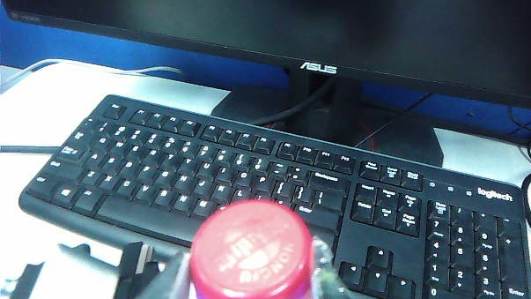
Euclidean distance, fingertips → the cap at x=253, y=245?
0.3 cm.
